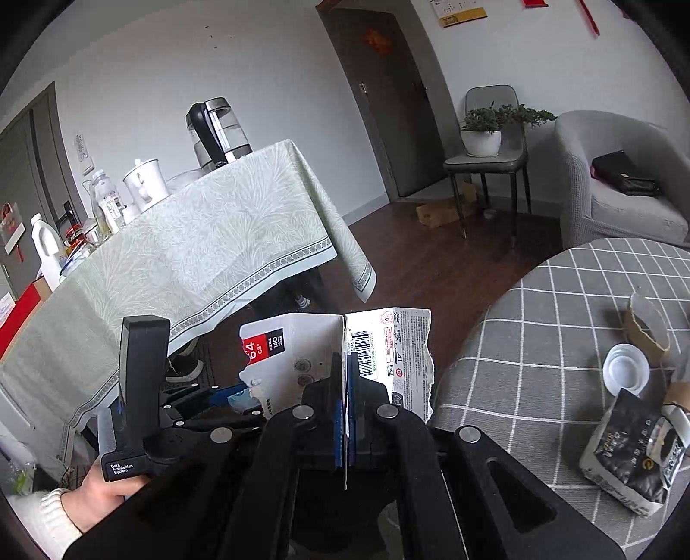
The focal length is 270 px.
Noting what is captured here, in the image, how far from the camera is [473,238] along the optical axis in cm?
131.1

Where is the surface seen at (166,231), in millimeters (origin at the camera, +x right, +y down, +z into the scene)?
(-339, -112, 413)

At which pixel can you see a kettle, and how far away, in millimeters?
(217, 132), 509 millimeters

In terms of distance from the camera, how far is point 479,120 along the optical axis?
90.8 centimetres

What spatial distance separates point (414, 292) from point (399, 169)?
159.9cm

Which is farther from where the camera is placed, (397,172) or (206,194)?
(397,172)

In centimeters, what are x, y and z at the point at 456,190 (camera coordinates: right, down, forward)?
(59.9, -53.0, 124.7)

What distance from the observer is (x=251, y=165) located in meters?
0.468

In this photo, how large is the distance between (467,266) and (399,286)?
0.338 meters

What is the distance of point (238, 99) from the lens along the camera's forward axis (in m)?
1.354

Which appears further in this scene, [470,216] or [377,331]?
[470,216]

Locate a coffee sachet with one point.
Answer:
[634, 452]

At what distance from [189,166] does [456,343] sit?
1.746 metres

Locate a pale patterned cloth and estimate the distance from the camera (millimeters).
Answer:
[207, 241], 466 millimeters

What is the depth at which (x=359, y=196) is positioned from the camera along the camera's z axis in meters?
2.152

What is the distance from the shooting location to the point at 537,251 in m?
1.012

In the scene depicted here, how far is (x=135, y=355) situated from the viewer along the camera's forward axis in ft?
0.368

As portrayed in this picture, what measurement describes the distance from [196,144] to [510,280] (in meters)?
1.196

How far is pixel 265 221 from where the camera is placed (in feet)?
1.709

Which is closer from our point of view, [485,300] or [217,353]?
[485,300]
